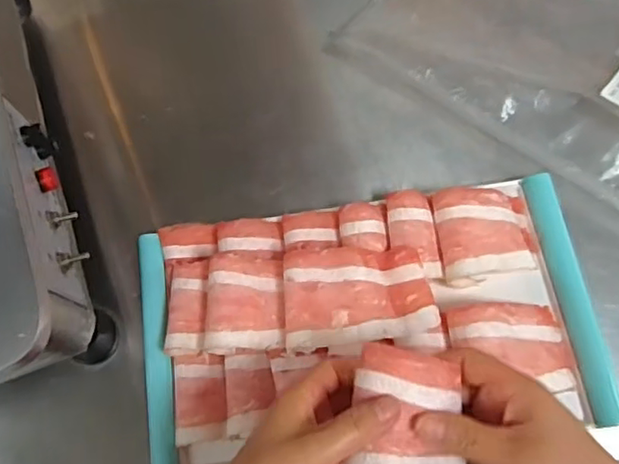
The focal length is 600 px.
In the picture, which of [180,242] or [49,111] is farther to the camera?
[49,111]

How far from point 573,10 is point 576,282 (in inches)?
10.02

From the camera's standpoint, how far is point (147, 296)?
496 mm

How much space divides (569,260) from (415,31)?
0.243m

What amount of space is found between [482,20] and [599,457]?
39.9cm

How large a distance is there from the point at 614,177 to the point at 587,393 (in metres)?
0.175

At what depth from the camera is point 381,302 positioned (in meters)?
0.469

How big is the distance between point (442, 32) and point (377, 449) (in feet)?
1.275

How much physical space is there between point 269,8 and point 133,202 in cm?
58.9

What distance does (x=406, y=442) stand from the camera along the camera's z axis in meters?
0.352

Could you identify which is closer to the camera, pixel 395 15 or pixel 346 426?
pixel 346 426

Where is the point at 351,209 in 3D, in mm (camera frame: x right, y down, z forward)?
(33, -19, 503)

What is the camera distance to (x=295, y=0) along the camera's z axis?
3.741ft

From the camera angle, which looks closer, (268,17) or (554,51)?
(554,51)

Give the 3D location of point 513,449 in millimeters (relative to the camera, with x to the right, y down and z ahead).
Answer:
(105, 114, 336)

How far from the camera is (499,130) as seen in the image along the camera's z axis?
53.6cm

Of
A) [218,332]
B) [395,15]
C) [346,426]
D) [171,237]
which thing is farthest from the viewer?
[395,15]

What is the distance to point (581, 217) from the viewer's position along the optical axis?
0.533 meters

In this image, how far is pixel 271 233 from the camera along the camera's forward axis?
20.04 inches

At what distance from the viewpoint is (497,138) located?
53.8 cm

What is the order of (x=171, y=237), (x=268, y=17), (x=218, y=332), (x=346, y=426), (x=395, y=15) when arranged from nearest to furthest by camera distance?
(x=346, y=426) → (x=218, y=332) → (x=171, y=237) → (x=395, y=15) → (x=268, y=17)

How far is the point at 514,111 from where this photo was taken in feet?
1.736

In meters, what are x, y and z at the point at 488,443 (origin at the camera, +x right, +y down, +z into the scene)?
(0.093, 0.112, 0.338)
